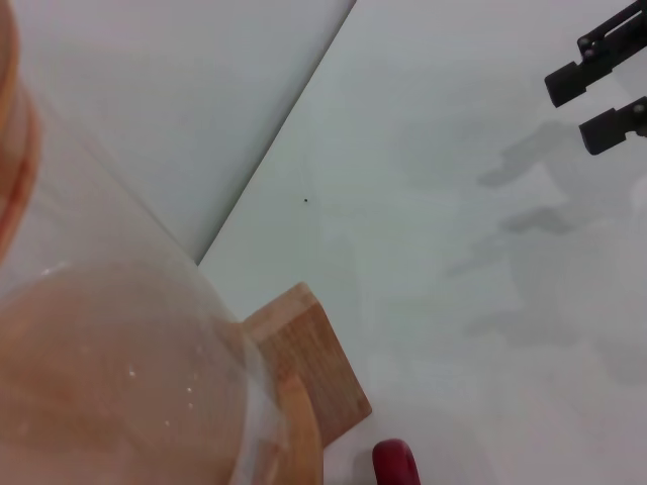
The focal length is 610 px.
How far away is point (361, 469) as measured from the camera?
0.34m

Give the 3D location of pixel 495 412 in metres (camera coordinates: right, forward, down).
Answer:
(0.099, 0.341, 0.092)

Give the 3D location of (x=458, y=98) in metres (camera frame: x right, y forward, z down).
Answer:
(0.109, 0.477, -0.114)

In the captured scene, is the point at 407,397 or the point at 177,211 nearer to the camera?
the point at 407,397

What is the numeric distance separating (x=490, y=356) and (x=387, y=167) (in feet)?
0.54

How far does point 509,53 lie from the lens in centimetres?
49.0

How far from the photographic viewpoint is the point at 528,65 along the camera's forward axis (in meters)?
0.48

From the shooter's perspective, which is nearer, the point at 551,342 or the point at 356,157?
the point at 551,342

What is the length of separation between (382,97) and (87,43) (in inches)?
9.45

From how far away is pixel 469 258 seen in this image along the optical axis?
0.40 metres

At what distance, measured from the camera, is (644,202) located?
0.39 metres

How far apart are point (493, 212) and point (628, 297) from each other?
9.7 centimetres

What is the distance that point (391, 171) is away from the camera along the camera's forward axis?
45.3 cm

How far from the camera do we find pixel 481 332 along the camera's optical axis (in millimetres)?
369

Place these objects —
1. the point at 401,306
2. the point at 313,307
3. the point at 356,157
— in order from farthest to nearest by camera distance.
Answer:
the point at 356,157
the point at 401,306
the point at 313,307

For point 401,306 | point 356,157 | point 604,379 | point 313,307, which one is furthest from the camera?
point 356,157

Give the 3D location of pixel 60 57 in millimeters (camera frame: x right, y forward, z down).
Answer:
(-133, 324, -99)

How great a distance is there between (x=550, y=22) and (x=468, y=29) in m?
0.06

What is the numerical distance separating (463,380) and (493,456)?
44 mm

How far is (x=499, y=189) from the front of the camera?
42.2 cm

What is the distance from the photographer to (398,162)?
1.498 ft

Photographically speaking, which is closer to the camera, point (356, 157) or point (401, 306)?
point (401, 306)

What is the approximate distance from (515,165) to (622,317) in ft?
0.42
